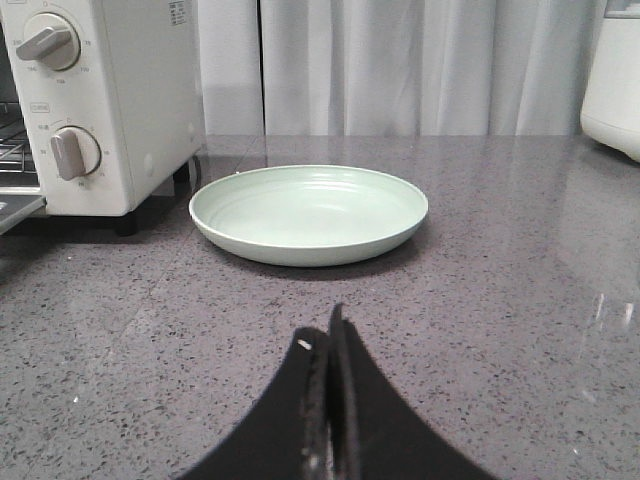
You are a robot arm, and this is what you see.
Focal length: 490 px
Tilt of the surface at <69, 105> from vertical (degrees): 0 deg
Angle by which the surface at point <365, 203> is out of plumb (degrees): 76 deg
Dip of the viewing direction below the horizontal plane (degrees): 25 deg
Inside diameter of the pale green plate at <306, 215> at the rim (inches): 7.6 in
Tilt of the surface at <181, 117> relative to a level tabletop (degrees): 89 deg
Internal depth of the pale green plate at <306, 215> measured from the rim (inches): 1.0 in
